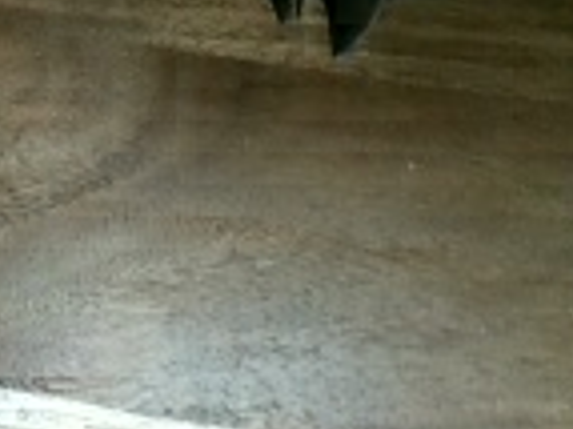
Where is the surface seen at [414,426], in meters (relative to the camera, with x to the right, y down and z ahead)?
(0.025, 0.042, 0.248)

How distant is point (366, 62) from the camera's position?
255mm

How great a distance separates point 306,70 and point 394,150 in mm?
24

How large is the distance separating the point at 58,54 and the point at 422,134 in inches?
2.97

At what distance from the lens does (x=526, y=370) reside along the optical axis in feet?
0.821

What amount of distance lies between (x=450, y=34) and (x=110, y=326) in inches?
3.54

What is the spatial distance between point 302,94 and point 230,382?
60mm

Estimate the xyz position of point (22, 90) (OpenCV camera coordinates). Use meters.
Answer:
(-0.054, -0.026, 0.252)

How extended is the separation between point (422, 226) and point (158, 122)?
0.057m

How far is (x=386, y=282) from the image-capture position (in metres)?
0.251

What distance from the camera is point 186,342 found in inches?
9.77

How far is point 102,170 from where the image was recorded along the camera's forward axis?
251mm

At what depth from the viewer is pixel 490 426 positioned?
0.249m

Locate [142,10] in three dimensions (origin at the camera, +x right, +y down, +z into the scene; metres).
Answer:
(-0.029, -0.042, 0.254)

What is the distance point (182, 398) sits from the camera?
0.247m

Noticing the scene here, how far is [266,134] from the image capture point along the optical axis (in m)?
0.253

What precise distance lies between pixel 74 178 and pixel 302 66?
0.052 meters

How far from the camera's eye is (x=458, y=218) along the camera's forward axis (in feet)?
0.830
